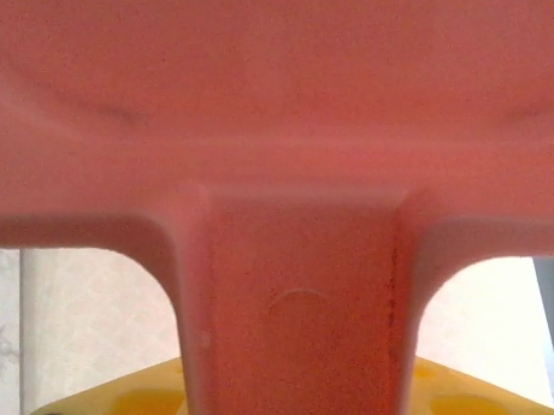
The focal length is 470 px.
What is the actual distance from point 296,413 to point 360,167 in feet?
0.111

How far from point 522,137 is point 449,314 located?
2.889 feet

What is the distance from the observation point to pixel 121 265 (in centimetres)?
84.8

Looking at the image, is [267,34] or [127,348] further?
[127,348]

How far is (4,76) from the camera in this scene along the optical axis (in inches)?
2.98

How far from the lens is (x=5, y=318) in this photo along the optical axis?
73.0 cm

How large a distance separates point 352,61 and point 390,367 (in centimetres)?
4.4

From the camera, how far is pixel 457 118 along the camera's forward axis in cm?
7.1

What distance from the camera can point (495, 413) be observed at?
6.6 centimetres

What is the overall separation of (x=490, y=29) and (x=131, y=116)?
0.184ft

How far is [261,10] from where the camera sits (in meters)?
0.070

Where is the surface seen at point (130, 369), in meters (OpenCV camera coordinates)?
(-0.247, 0.275, 0.799)

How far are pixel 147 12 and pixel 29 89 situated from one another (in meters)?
0.023

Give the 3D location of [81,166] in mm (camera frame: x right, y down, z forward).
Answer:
(-26, -5, 64)

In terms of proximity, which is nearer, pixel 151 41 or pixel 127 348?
pixel 151 41

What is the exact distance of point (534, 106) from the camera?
0.228 feet

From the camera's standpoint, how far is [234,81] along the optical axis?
2.86 inches

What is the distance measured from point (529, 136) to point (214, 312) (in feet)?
0.169

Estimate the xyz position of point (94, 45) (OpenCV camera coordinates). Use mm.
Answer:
(-28, -25, 74)

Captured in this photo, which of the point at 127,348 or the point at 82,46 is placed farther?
the point at 127,348

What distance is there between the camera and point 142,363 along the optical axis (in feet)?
2.633
